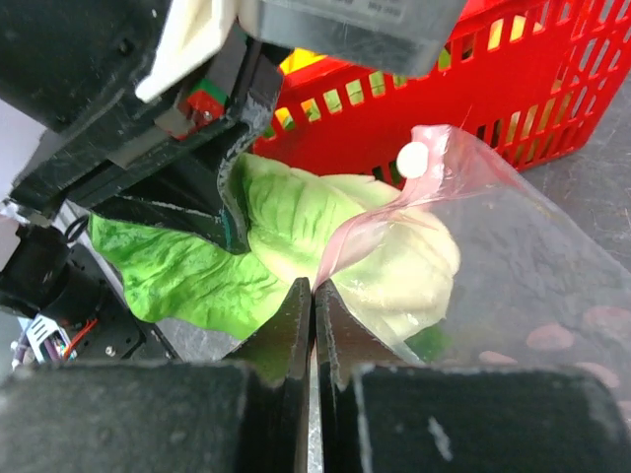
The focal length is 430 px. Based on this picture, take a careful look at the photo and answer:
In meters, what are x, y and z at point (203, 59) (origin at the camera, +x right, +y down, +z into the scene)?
(-0.025, -0.040, 0.097)

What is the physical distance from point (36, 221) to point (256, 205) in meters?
0.081

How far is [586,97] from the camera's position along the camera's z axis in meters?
0.351

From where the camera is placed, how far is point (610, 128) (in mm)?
435

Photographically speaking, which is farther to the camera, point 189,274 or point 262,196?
point 189,274

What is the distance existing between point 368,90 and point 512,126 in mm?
158

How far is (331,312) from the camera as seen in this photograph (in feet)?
0.352

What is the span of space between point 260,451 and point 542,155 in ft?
1.476

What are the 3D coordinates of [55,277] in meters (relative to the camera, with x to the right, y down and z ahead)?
(-0.260, 0.041, 0.426)

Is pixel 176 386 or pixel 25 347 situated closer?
pixel 176 386

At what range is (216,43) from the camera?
97 millimetres

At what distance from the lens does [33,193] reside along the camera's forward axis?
0.450 ft

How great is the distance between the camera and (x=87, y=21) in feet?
0.339

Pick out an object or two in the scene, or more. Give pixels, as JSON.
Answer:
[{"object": "clear zip-top bag", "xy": [543, 296]}]

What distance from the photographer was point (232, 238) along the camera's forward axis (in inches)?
7.86

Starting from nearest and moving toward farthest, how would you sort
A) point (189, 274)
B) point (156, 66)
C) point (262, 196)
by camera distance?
point (156, 66) → point (262, 196) → point (189, 274)

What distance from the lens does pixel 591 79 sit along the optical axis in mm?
331
